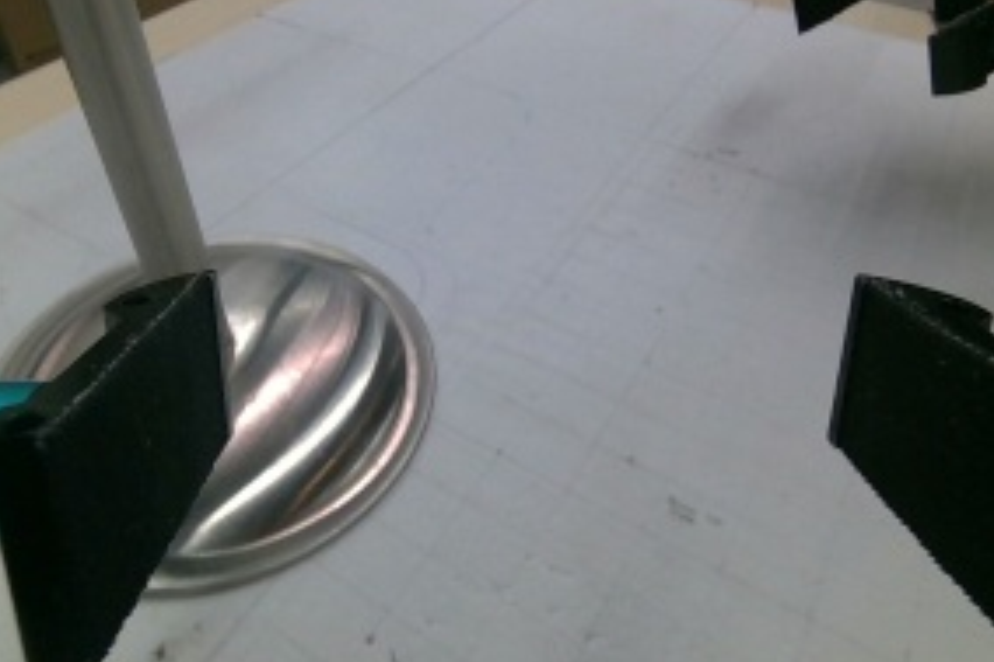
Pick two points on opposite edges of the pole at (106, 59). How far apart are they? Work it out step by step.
Physical span ≈ 1.7 cm
Endpoints: (73, 71), (146, 46)
Span in the image = √((146 − 73)² + (71 − 46)²) = 77 px
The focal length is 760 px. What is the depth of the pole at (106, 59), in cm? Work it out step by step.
Distance from the camera = focal length × physical span / span in the image = 760 × 1.7 / 77 = 16.8 cm
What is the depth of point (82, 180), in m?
0.34
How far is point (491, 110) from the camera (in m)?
0.39
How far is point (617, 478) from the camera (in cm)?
23.2
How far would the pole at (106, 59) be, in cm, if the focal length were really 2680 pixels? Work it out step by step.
Distance from the camera = focal length × physical span / span in the image = 2680 × 1.7 / 77 = 59.2 cm
